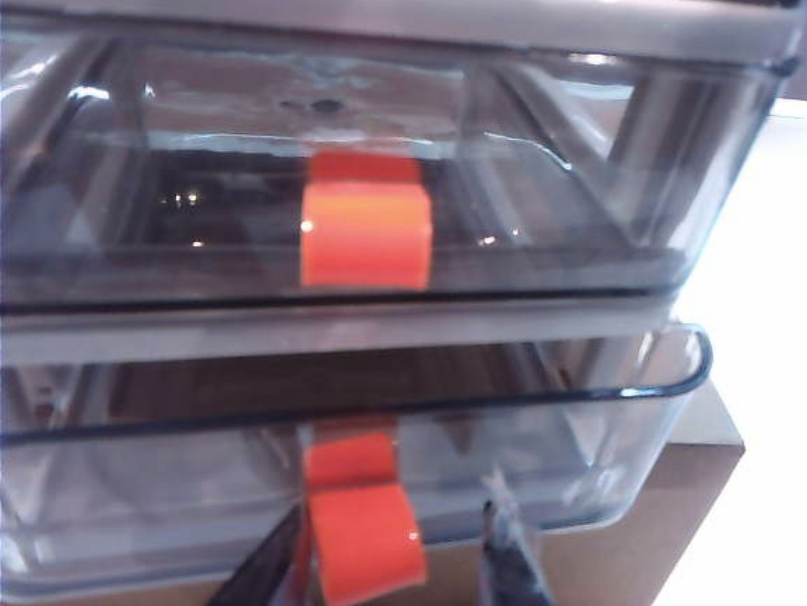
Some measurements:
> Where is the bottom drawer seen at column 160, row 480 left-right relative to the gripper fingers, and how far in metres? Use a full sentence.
The left/right displacement of the bottom drawer seen at column 160, row 480 relative to the tool tip is 0.048 meters left.
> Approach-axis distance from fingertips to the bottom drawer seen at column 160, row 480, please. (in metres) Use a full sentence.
The forward distance from the fingertips along the tool axis to the bottom drawer seen at column 160, row 480 is 0.022 meters.
